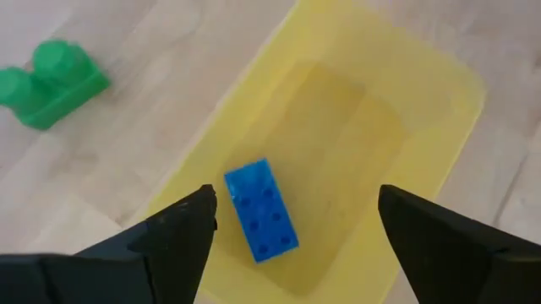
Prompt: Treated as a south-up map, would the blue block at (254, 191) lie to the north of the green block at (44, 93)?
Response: Yes

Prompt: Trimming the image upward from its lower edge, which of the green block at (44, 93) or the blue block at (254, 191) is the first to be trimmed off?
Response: The blue block

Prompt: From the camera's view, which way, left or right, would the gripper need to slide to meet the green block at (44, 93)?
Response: Left

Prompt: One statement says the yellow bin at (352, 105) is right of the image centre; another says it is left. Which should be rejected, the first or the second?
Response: The second

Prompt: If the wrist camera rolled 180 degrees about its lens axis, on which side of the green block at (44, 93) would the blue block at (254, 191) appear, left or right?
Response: Left

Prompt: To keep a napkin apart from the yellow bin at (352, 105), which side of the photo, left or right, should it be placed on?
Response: Left

